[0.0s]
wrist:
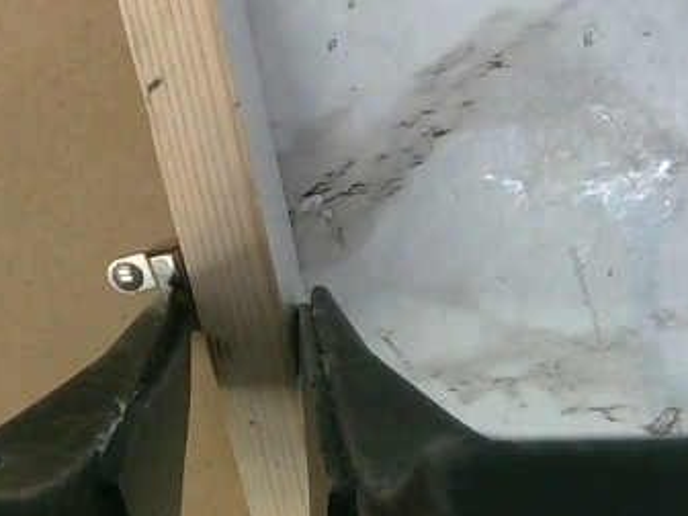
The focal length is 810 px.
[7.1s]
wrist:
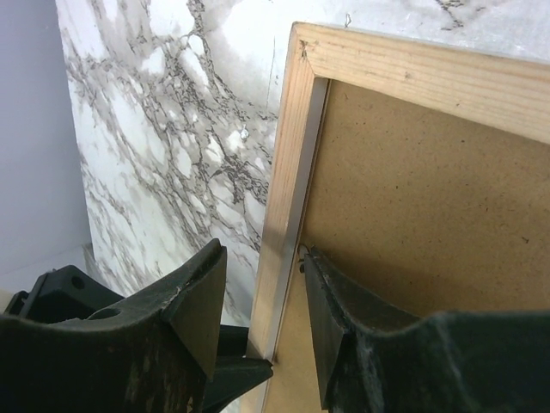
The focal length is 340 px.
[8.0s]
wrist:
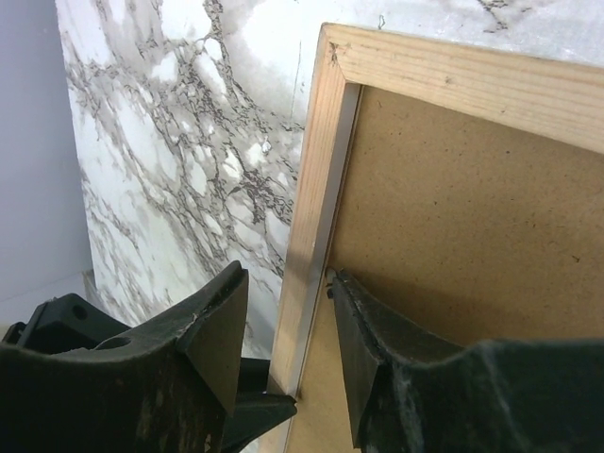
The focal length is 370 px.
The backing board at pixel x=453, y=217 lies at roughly 4.3 inches from the camera.
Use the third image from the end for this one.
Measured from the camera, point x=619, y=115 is 5.6 inches away.
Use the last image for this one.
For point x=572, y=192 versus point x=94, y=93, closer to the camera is point x=572, y=192.
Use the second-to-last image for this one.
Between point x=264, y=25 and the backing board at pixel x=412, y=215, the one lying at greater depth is point x=264, y=25.
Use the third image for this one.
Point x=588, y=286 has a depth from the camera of 3.5 inches.
